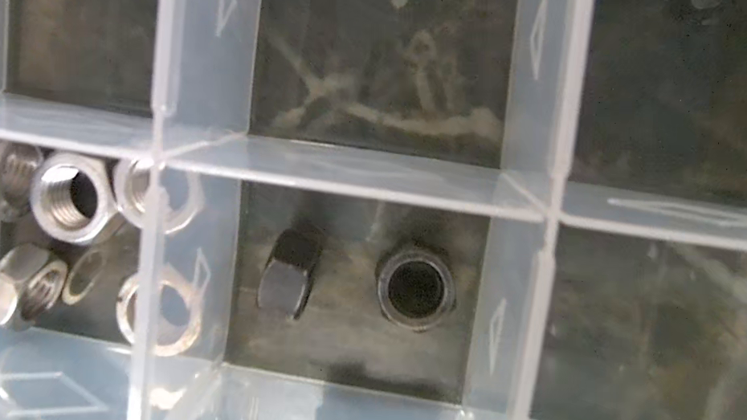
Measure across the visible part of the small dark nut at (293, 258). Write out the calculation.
True size ≈ 2.2 cm
Opposite edges: (277, 311), (302, 230)
Size in the image = sqrt((302 - 277)^2 + (311 - 230)^2) = 85 px
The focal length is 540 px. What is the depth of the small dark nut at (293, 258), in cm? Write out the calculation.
Depth = focal length * true size / size in the image = 540 * 2.2 / 85 = 14.0 cm
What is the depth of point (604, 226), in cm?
9.4
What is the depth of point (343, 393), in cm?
15.4
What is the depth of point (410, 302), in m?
0.149
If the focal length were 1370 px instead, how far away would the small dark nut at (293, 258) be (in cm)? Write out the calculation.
Depth = focal length * true size / size in the image = 1370 * 2.2 / 85 = 35.5 cm
